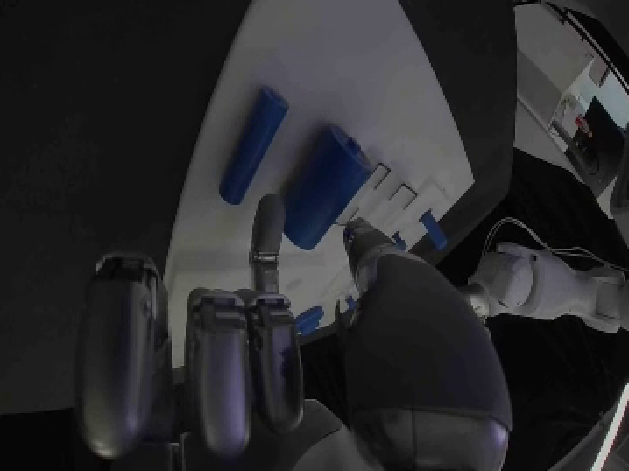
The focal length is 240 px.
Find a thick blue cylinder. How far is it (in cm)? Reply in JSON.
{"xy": [270, 109], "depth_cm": 9.1}
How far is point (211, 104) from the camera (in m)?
0.087
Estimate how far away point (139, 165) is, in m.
0.092
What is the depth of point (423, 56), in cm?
11.4
